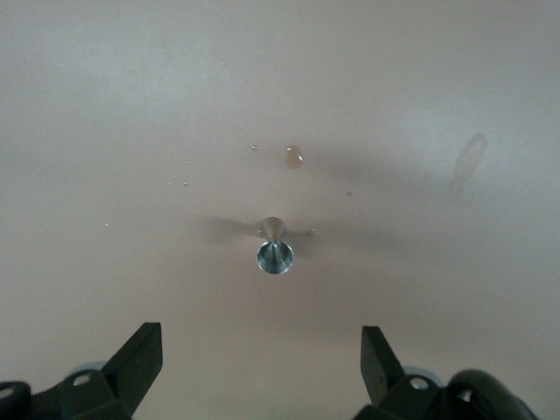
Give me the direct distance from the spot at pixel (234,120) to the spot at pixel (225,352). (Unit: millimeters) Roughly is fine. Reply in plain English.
The estimated distance from the spot at pixel (225,352) to the spot at pixel (234,120) is 407 millimetres.
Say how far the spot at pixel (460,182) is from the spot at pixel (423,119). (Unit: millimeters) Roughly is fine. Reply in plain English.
The real-world distance between the spot at pixel (460,182) and the spot at pixel (423,119) is approximately 125 millimetres.
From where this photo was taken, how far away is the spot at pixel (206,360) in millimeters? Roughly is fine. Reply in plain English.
Judging by eye, the spot at pixel (206,360) is 617 millimetres from the camera.
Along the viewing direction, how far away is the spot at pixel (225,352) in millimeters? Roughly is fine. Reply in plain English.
The depth at the spot at pixel (225,352) is 614 millimetres.
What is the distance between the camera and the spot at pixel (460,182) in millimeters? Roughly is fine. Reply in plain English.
Looking through the camera, the spot at pixel (460,182) is about 552 millimetres away.
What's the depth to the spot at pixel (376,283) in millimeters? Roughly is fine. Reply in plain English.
The camera is separated from the spot at pixel (376,283) by 593 millimetres.
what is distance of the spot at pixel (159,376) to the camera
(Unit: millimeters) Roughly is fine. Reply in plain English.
The depth of the spot at pixel (159,376) is 623 millimetres.
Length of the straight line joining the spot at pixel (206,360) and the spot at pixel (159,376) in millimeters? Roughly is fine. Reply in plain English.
Straight-line distance, the spot at pixel (206,360) to the spot at pixel (159,376): 95 millimetres.
